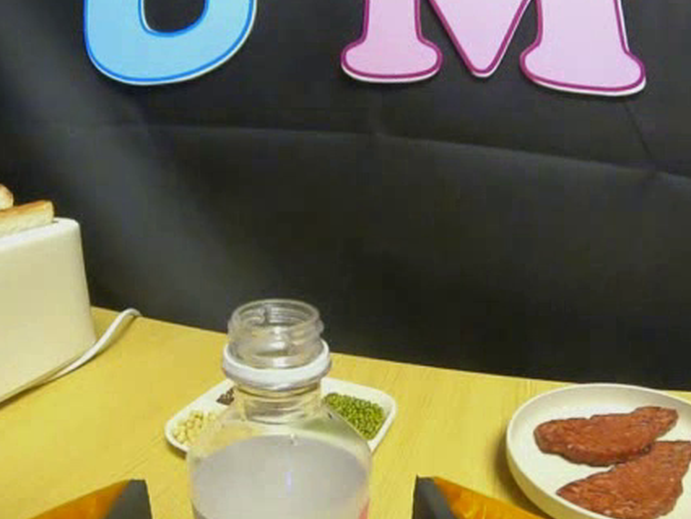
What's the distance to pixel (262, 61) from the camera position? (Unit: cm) 59.9
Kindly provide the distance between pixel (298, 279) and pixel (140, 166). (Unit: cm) 27.6
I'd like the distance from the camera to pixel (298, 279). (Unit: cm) 64.7
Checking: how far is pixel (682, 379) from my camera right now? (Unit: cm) 55.5
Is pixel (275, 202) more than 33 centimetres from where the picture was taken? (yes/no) yes
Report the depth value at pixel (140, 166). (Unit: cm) 66.7
